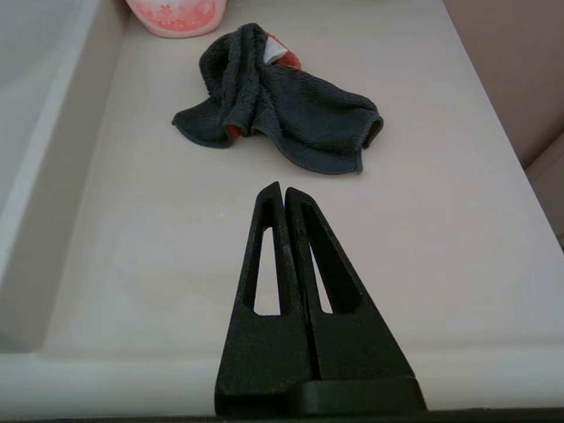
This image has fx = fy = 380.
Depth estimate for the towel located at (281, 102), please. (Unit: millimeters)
Approx. 322 millimeters

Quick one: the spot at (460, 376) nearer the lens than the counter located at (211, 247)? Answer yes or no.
Yes

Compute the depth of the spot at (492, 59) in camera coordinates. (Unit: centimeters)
Approx. 55.7 centimeters

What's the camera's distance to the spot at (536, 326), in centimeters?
Approx. 26.4 centimeters

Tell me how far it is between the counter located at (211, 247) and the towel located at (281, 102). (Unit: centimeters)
Approx. 13.7 centimeters

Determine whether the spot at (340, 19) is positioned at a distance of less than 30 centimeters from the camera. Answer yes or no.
No

